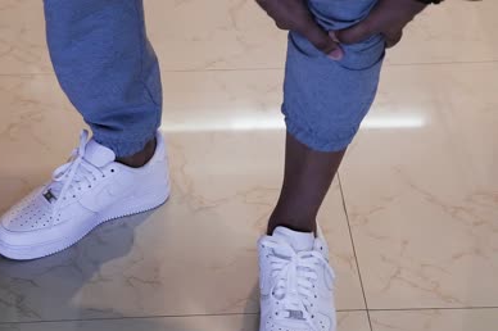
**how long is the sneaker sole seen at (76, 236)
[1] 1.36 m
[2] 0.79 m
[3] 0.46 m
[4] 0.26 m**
4

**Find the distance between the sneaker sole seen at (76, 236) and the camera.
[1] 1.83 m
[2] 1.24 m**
1

